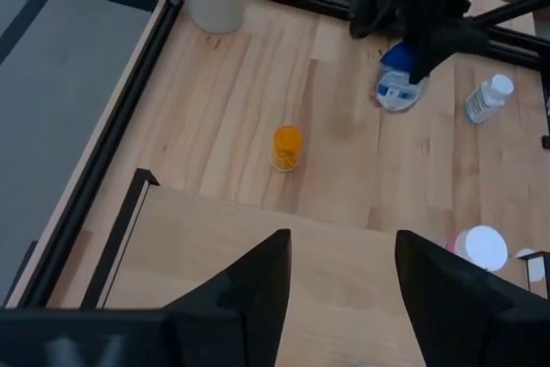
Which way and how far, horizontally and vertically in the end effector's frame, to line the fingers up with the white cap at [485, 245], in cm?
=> right 12.9; down 8.3
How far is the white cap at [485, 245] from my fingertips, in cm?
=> 21.5
